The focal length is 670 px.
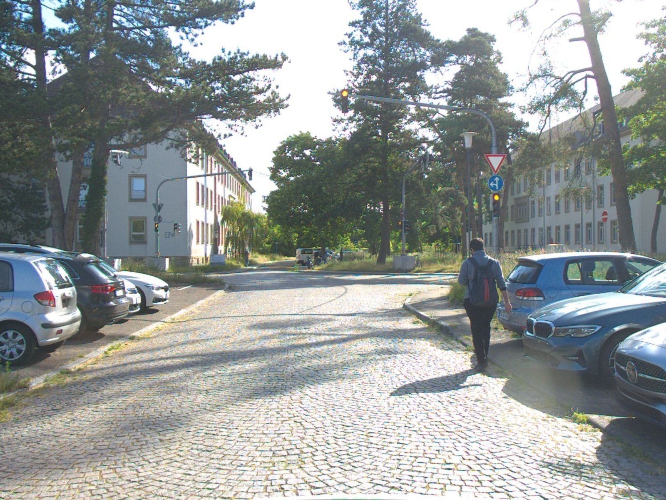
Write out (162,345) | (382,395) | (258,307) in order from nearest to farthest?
(382,395), (162,345), (258,307)

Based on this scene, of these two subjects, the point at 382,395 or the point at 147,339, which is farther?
the point at 147,339

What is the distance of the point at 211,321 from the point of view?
50.2ft

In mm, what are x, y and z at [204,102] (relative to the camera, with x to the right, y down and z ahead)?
(-5209, -5678, 27310)

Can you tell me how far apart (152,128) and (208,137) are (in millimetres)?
3847

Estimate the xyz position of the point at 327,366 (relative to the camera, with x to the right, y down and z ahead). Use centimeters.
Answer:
(-7, 145, 882)

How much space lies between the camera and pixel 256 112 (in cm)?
3012

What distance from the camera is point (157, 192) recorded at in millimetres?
48908

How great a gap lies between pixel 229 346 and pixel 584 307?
5.64 metres

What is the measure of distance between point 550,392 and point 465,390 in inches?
37.8

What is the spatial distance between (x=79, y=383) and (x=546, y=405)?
536 cm

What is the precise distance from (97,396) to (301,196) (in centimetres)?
6551

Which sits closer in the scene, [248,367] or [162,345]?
[248,367]

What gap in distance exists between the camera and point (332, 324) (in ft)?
46.1

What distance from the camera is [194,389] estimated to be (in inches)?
296

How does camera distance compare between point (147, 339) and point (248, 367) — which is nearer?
point (248, 367)

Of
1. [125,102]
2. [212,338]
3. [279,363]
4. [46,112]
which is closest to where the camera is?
[279,363]

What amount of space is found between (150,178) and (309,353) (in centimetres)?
5076

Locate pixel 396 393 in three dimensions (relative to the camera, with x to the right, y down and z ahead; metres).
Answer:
(0.69, 1.48, 7.32)

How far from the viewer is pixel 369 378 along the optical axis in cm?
813

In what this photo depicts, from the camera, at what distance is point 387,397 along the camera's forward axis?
7005 millimetres

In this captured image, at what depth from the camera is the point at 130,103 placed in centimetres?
2659

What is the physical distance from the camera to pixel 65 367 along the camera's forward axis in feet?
30.4
